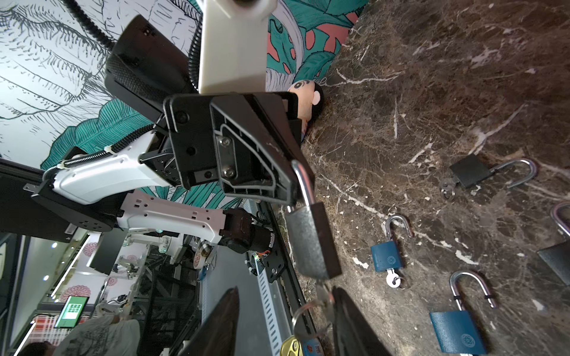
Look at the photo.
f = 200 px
(1) Estimate the gripper-frame move that brings the fingertips to the black padlock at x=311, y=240.
Options: 1 centimeter to the right, 3 centimeters down, 0 centimeters forward | 1 centimeter to the right, 3 centimeters up, 0 centimeters forward
Solution: 1 centimeter to the right, 3 centimeters up, 0 centimeters forward
(2) In which direction and by how much should the end effector translate sideways to align with the key?
Options: 2 centimeters to the left | 2 centimeters to the right
Solution: 2 centimeters to the right
(3) From where this photo was taken, how far away is the key?
Options: 5 centimeters | 10 centimeters | 2 centimeters | 1 centimeter
Solution: 10 centimeters
